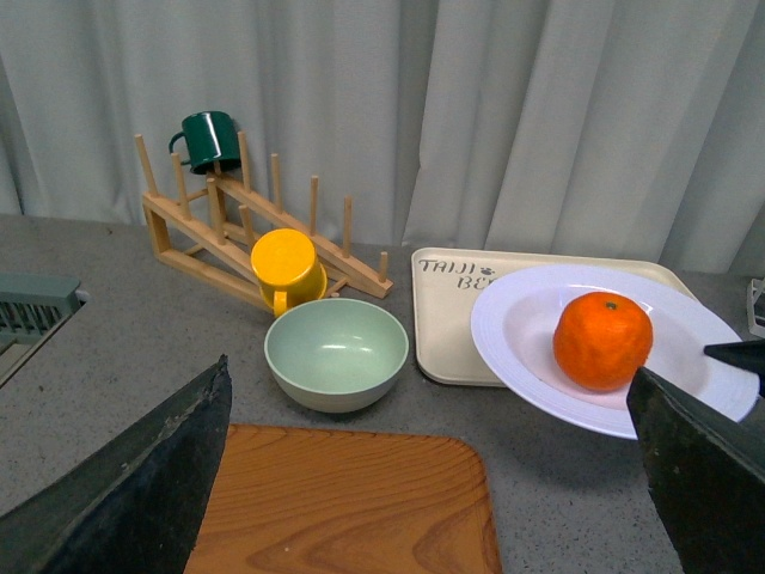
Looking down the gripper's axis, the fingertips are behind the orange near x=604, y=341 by 242 millimeters.
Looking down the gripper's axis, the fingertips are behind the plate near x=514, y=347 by 266 millimeters.
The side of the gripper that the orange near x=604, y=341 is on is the right.
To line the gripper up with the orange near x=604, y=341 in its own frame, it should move 174 millimeters to the right and 164 millimeters down.
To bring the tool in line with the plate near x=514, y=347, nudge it right.
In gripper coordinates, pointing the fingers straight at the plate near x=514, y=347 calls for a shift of 108 millimeters to the right and 187 millimeters down.
